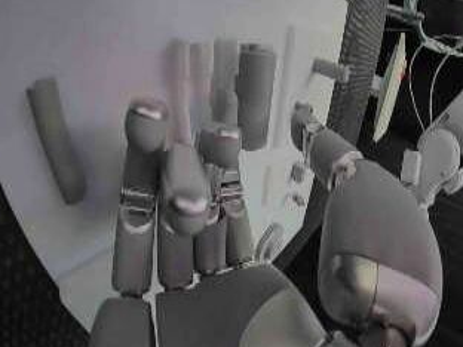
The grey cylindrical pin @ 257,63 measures one inch across.
